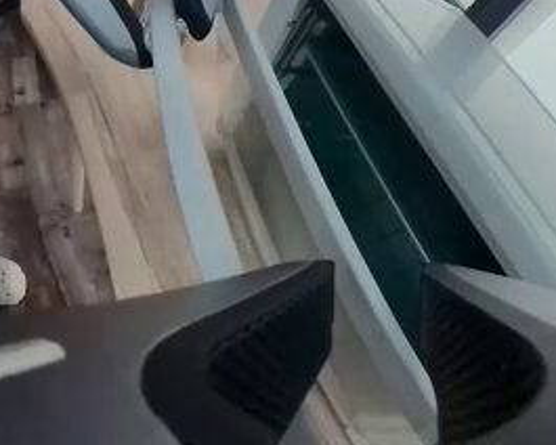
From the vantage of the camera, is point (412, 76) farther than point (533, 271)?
Yes

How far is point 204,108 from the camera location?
41.6 cm

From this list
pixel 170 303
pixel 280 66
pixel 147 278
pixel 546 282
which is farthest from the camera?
pixel 147 278

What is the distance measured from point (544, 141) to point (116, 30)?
0.945 ft

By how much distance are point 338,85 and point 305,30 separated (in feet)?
0.213

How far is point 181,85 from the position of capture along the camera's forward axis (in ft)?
0.428

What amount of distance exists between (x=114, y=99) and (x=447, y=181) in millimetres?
383

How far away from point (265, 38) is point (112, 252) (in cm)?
24.5

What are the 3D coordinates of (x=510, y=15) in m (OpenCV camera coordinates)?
(0.654, -0.562, 0.597)

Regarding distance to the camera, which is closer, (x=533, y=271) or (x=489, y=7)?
(x=533, y=271)

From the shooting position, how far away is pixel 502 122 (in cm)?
15.6

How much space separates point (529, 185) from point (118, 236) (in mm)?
338

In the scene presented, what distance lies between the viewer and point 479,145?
4.96 inches

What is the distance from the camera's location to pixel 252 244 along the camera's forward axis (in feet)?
1.186

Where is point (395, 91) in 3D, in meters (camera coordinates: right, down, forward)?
(0.062, -0.069, 0.152)

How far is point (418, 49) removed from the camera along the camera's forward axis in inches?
5.94

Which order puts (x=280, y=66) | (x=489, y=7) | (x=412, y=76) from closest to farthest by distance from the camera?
(x=412, y=76) → (x=280, y=66) → (x=489, y=7)

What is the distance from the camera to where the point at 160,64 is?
13.2 cm

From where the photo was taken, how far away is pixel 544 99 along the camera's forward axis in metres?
0.687

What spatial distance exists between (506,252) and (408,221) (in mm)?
86

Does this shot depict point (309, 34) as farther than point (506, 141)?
Yes

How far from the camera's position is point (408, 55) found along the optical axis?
0.141 meters

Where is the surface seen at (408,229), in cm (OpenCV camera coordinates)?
(8.6, 0.8, 20.6)
